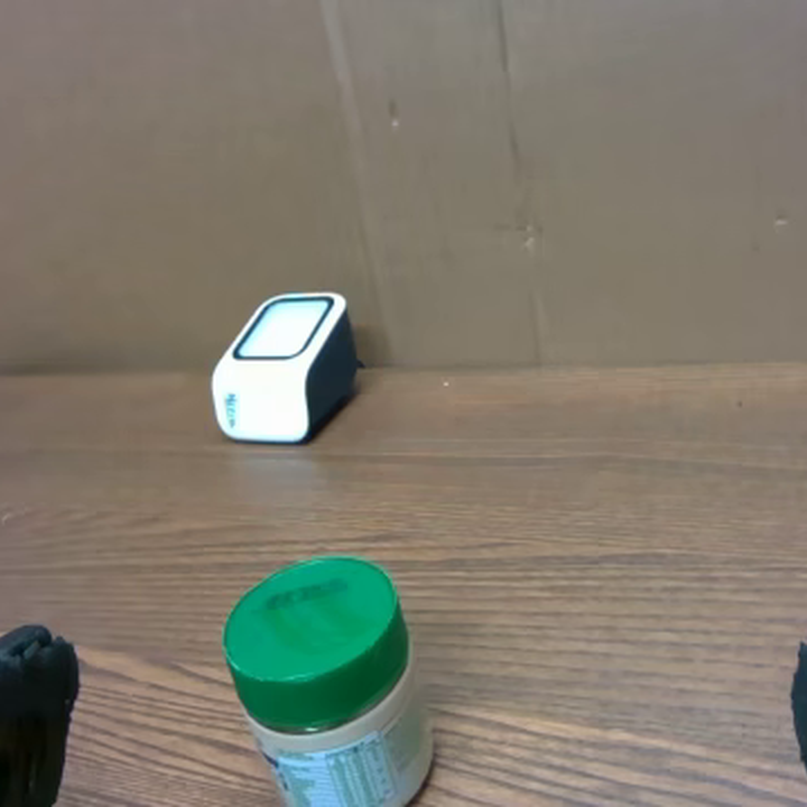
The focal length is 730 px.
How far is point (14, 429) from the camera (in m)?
0.71
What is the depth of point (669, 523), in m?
0.42
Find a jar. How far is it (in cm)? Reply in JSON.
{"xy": [317, 639], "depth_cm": 25.5}
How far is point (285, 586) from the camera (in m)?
0.28
